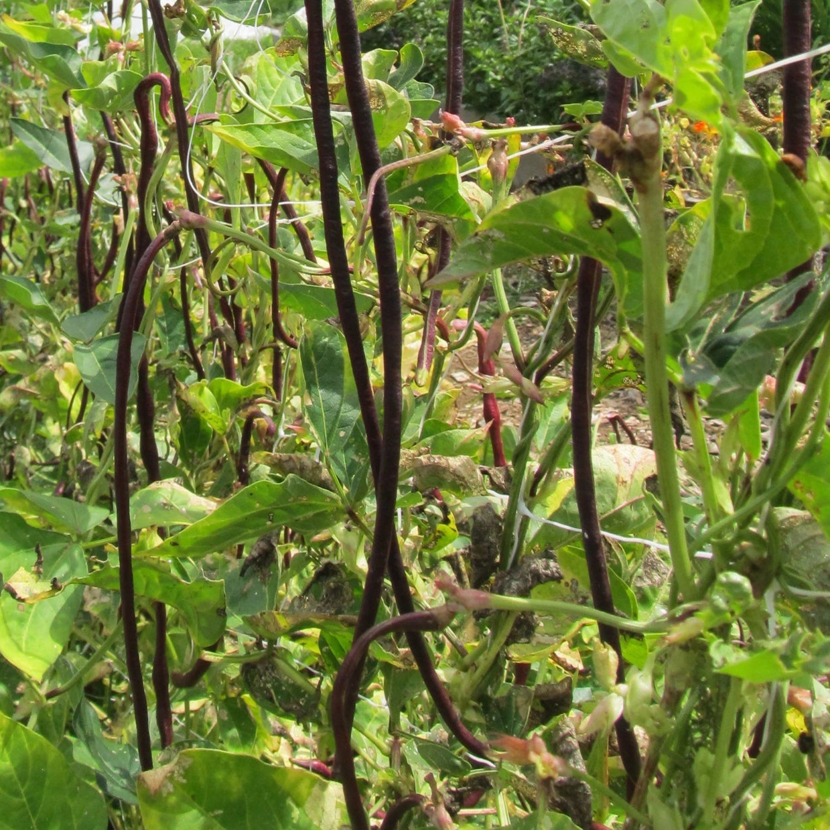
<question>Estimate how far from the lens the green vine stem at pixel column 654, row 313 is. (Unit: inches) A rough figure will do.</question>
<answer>roughly 32 in</answer>
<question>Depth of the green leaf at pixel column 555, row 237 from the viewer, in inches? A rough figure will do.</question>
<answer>roughly 34 in</answer>
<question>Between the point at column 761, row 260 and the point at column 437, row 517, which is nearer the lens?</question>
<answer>the point at column 761, row 260</answer>
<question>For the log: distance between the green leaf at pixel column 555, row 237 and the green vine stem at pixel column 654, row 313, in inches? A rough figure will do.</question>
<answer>roughly 4 in</answer>
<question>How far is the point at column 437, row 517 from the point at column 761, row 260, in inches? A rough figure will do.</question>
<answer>roughly 20 in</answer>
